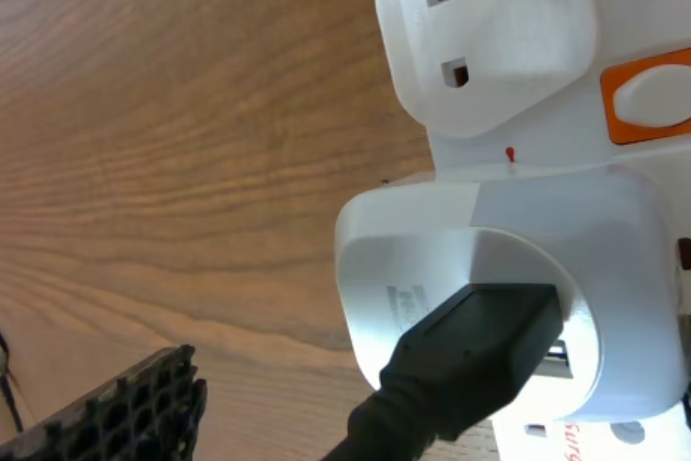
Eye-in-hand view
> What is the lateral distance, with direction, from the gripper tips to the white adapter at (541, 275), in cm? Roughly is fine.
2 centimetres to the right.
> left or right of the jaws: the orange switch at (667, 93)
Right.
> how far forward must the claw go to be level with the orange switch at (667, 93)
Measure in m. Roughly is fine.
About 0.02 metres.
